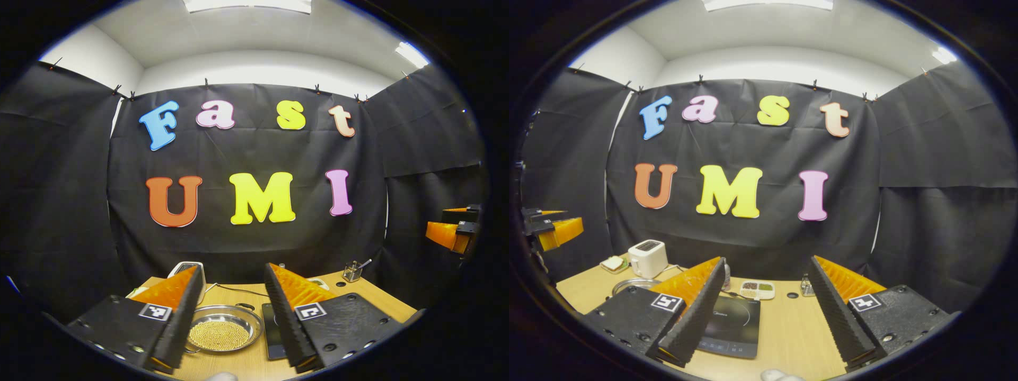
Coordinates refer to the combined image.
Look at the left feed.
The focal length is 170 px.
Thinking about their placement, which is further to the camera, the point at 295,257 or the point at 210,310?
the point at 295,257

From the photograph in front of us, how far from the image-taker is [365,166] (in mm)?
889

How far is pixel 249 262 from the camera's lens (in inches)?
32.97

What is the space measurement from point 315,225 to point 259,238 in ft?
1.068

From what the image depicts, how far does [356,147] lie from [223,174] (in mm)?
845

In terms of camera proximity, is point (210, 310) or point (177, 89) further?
point (177, 89)

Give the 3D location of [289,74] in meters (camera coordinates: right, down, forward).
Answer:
(0.312, -1.051, 1.036)

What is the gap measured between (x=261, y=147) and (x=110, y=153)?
2.983 feet

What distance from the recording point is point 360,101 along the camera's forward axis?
3.126 feet

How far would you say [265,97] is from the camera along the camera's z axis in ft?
2.988

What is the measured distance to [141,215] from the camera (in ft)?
2.465

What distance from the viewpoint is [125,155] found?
29.31 inches

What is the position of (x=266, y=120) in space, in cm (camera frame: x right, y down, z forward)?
(7.7, -46.2, 90.9)

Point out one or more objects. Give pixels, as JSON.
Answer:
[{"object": "small clear holder", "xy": [352, 271]}, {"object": "induction cooktop", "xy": [272, 331]}, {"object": "pot", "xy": [223, 328]}, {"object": "cable", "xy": [247, 291]}]

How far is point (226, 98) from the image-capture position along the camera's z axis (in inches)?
34.10

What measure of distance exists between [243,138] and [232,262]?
29.84 inches

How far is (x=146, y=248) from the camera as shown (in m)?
0.748
